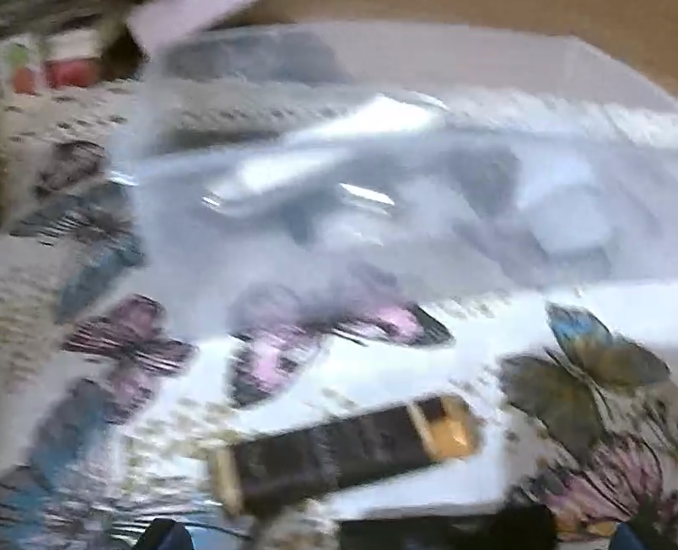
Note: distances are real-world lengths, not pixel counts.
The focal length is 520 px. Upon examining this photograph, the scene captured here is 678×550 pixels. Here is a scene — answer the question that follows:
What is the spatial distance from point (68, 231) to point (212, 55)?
0.118 meters

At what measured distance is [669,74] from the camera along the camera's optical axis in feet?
1.339

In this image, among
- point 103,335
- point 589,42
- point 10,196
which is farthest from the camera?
point 589,42

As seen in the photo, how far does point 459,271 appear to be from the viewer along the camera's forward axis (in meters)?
0.190

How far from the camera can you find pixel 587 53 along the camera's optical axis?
279 mm

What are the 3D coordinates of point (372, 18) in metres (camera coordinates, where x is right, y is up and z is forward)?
(0.019, 0.199, 0.364)

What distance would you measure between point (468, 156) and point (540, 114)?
225 mm

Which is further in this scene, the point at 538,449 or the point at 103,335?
the point at 103,335

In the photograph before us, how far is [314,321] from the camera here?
18.8 centimetres

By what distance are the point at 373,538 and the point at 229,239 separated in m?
0.096

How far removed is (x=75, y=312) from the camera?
0.191m

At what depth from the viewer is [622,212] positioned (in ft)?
0.601

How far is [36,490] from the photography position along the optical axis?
0.133 metres

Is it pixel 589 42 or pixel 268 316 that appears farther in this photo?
pixel 589 42

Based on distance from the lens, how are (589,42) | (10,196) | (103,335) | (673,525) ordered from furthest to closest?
1. (589,42)
2. (10,196)
3. (103,335)
4. (673,525)

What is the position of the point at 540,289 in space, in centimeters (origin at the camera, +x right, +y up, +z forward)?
(8.4, -0.4, 20.6)

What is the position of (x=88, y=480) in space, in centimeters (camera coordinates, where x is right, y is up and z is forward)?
(-7.9, -5.9, 13.8)

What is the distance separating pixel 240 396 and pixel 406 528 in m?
0.069

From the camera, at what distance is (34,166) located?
26.1cm

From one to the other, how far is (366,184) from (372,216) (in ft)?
0.043

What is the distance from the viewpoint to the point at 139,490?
136mm

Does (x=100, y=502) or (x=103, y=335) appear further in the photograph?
(x=103, y=335)

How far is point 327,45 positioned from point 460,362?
7.63 inches
